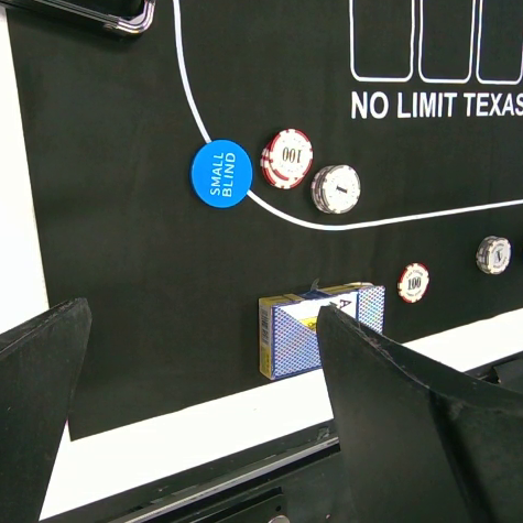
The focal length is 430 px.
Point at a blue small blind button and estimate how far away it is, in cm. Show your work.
Pixel: (220, 176)
Opposite edges: (221, 140), (221, 208)
Apparent size = 208 - 140 = 68 px
Physical size ≈ 5.0 cm
Depth = focal length · physical size / apparent size = 430 · 5.0 / 68 = 31.6 cm
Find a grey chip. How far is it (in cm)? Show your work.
Pixel: (336, 189)
Opposite edges: (335, 165), (335, 214)
Apparent size = 214 - 165 = 49 px
Physical size ≈ 4.0 cm
Depth = focal length · physical size / apparent size = 430 · 4.0 / 49 = 35.1 cm
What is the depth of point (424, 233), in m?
0.429
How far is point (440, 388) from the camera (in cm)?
7.9
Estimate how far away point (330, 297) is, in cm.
36.6
